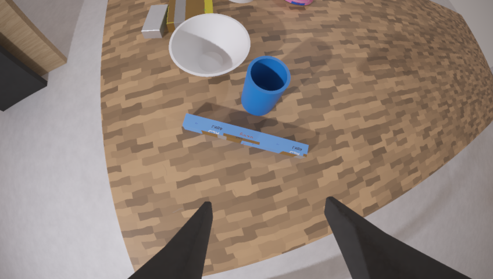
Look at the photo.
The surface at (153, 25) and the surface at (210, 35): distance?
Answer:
10.2 cm
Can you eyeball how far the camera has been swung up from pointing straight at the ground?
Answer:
14°
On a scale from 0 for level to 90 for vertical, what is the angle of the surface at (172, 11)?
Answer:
0°
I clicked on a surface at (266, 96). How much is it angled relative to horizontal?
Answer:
90°
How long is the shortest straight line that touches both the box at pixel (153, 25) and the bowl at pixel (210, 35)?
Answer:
5.6 cm
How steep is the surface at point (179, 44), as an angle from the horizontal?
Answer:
60°
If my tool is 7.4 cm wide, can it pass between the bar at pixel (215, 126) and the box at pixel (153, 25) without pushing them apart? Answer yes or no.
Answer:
yes
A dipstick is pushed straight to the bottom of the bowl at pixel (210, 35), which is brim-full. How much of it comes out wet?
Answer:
5.2 cm
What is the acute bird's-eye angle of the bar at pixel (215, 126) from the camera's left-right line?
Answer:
13°
